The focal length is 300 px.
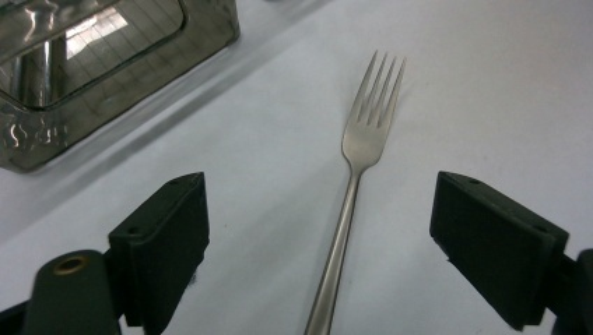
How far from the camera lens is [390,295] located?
148mm

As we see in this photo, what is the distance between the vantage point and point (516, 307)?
6.9 centimetres

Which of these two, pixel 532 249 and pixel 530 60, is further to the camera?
pixel 530 60

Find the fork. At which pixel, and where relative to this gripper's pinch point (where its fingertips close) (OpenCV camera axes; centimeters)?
(364, 140), offset (2.9, -2.3, 6.0)

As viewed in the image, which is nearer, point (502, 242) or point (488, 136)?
point (502, 242)

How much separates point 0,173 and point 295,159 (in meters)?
0.157

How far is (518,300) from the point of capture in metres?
0.068

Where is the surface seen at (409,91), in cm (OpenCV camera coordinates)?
(7.0, -4.7, 18.7)

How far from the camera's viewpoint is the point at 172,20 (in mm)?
193

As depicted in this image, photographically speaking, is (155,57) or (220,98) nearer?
(155,57)

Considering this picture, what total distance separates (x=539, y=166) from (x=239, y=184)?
0.558ft

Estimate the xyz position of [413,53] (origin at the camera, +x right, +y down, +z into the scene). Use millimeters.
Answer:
(76, -74, 196)

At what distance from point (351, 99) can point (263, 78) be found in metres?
0.055

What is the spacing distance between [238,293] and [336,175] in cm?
7.9

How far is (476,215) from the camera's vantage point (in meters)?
0.079

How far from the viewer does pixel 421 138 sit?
0.579ft

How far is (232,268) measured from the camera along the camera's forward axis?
0.149 meters

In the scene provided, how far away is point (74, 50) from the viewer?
183 mm
